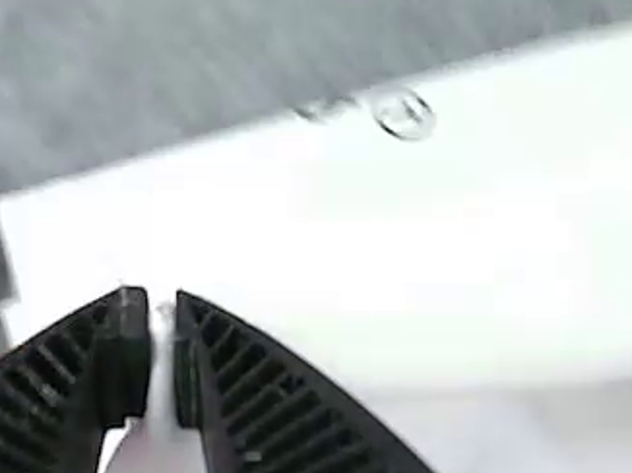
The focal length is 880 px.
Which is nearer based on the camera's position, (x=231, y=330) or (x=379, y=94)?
(x=231, y=330)

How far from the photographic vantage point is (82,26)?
19.6 cm

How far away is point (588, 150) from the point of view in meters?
0.20

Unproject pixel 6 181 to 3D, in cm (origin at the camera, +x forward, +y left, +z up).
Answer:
(19.1, 6.9, 1.2)

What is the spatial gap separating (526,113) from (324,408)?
0.377ft

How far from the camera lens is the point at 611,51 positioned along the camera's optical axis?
203 millimetres

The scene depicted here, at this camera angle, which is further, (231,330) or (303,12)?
(303,12)

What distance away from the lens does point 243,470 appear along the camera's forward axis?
93 mm

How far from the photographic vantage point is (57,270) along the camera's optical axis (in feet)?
0.62

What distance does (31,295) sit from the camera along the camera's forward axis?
188 millimetres

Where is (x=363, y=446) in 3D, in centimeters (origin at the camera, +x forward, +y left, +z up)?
(9.6, -0.5, -2.2)

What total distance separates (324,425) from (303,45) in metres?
0.12

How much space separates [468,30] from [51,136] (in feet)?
0.32

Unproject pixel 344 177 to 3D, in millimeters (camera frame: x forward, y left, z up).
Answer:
(191, -6, 13)

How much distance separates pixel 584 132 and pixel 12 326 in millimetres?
130

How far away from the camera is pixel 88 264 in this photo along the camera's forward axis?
18.7 centimetres

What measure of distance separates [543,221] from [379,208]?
34 mm

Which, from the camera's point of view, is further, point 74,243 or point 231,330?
point 74,243

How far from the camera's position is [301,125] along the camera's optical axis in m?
0.20

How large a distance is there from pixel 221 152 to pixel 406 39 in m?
0.05

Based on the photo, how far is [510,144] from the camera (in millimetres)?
195
